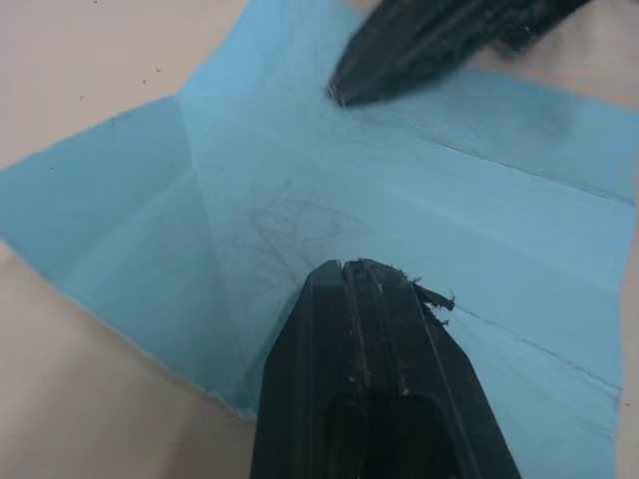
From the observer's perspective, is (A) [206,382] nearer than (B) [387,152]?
Yes

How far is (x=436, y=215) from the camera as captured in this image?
0.370ft

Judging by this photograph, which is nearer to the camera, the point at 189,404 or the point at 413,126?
the point at 189,404

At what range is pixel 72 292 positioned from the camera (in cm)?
8.7

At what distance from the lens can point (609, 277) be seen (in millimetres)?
102

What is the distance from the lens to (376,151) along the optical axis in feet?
0.400

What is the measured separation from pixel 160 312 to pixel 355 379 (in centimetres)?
5.1

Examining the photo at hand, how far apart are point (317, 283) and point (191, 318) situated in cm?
3.4

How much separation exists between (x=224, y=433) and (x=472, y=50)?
11.7cm

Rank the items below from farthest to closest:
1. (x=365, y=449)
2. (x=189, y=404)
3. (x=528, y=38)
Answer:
(x=528, y=38)
(x=189, y=404)
(x=365, y=449)

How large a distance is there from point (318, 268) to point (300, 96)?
0.225 feet

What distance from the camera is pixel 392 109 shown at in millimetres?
128

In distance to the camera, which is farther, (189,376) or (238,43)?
(238,43)

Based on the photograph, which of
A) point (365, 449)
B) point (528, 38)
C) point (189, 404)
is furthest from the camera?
point (528, 38)

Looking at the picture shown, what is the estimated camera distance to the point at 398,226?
0.110 m

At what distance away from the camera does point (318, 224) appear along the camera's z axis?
0.106 m

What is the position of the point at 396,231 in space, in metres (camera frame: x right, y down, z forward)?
(0.021, -0.002, 0.110)

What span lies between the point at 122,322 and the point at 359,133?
3.36 inches

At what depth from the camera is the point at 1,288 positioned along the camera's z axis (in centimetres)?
8.7

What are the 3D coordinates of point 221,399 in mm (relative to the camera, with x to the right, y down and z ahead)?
(-21, 33, 81)

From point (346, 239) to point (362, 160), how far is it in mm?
29

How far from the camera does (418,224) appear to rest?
111mm

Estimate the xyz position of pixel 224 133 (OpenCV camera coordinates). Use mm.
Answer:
(-29, -32, 119)
